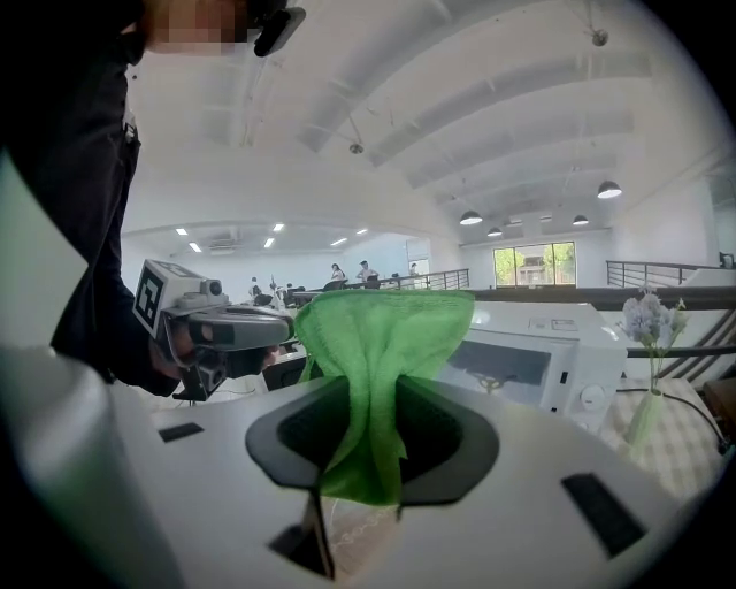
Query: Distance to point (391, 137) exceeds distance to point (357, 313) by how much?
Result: 233.9 centimeters
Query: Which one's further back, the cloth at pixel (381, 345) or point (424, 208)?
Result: point (424, 208)
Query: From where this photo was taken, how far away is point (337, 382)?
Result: 9.4 centimeters
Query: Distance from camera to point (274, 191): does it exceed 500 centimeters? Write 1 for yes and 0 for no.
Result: 0
